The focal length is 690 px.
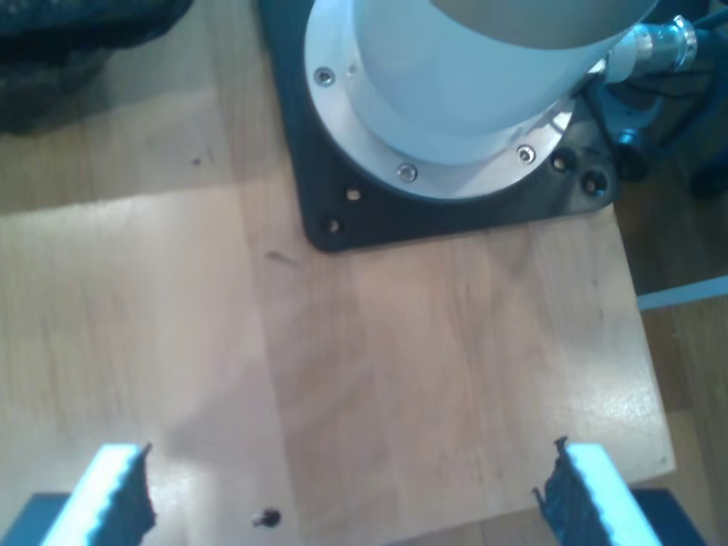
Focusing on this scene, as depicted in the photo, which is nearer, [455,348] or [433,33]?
[433,33]

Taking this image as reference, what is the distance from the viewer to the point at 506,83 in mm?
205

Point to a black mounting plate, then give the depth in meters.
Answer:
(341,193), 0.303 meters

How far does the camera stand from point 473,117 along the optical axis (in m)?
0.231

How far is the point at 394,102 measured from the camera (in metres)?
0.253

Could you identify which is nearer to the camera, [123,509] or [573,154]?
[123,509]

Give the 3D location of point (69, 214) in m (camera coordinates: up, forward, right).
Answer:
(0.026, 0.289, -0.122)

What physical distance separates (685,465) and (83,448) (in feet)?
3.790

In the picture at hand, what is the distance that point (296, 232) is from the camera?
30.2 cm

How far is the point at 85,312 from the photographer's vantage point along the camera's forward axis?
0.934ft

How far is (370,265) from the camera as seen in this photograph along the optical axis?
1.000 feet

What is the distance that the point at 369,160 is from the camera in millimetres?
289

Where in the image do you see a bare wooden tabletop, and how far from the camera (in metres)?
(444,341), 0.305 metres

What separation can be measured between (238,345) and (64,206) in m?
0.092

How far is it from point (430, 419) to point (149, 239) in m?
0.142

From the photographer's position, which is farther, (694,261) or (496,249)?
(694,261)

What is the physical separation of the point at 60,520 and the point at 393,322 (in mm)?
208

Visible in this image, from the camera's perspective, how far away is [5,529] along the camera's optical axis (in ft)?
0.881

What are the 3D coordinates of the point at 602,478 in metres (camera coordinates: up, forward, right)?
(-0.032, 0.111, 0.038)
